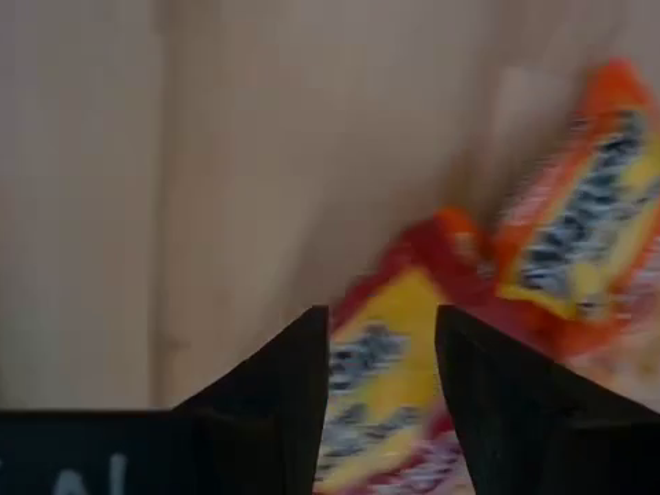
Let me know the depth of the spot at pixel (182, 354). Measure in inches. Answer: 8.3 in.
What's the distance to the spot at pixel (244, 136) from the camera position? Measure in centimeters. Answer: 17.9 cm.
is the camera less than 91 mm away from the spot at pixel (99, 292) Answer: No.
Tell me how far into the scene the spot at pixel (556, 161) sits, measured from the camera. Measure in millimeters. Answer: 165 mm.
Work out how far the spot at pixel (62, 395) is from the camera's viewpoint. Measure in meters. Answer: 0.214 m.
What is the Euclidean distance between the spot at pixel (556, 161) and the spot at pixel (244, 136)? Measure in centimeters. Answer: 12.1 cm.
